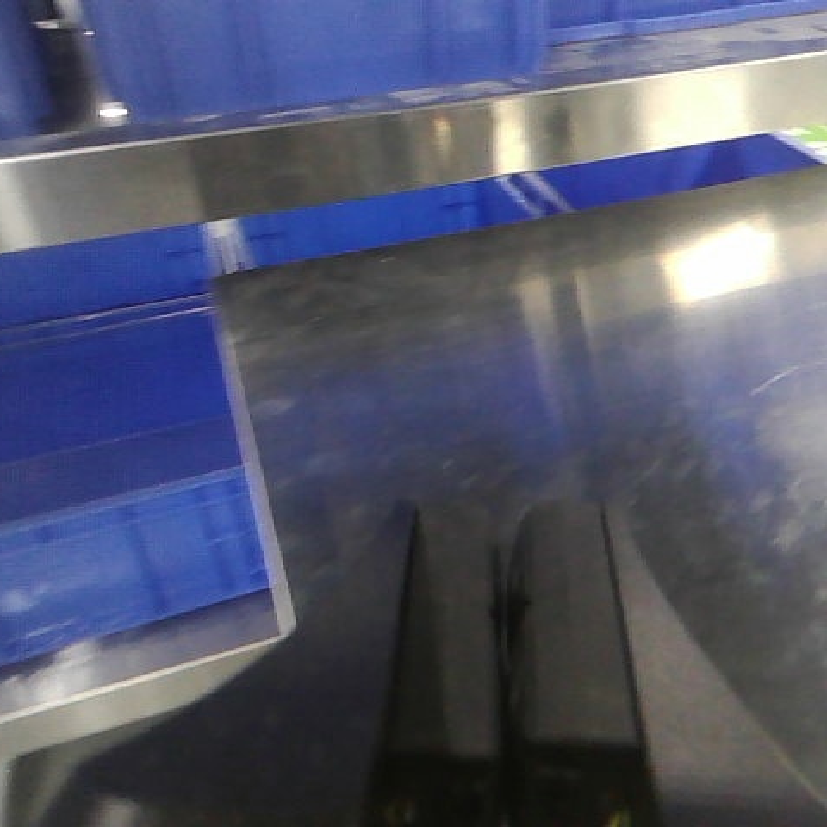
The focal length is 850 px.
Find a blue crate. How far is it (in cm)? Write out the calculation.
Position in the image: (178, 59)
Edge pixels: (100, 59), (538, 59)
Span in pixels = 538 - 100 = 438 px
Real span: about 31.2 cm
Depth = focal length * real span / span in pixels = 850 * 31.2 / 438 = 60.5 cm
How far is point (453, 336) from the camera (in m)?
0.539
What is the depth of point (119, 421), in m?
0.919
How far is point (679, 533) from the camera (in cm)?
39.2
